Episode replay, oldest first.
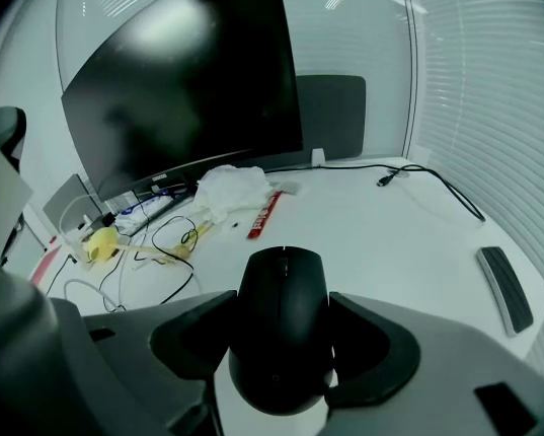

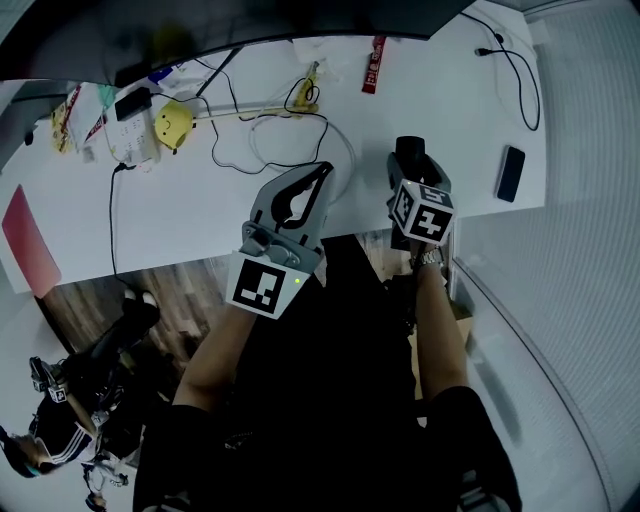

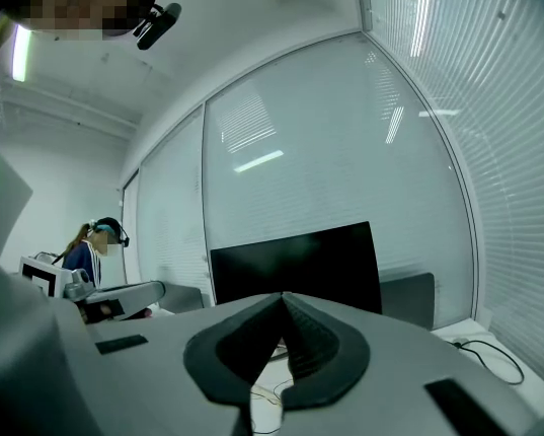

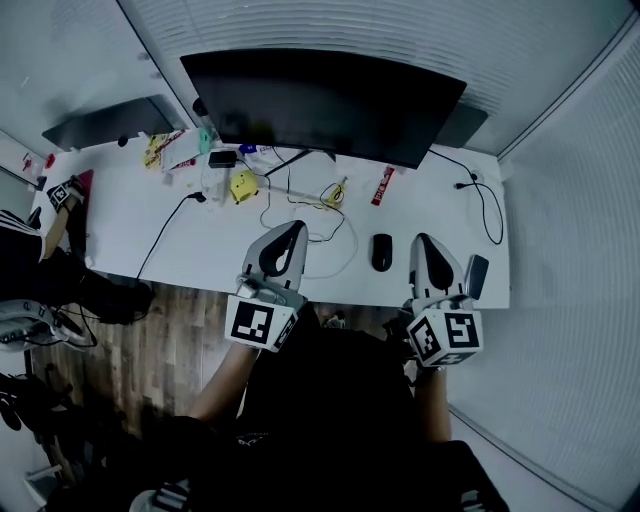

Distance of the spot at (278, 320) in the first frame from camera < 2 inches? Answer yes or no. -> No.
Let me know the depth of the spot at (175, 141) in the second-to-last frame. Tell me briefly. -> 47.1 inches.
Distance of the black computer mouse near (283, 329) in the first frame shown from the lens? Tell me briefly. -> The black computer mouse near (283, 329) in the first frame shown sits about 3.2 inches away.
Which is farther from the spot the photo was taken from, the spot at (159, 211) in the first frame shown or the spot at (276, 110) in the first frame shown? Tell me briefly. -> The more distant is the spot at (159, 211) in the first frame shown.
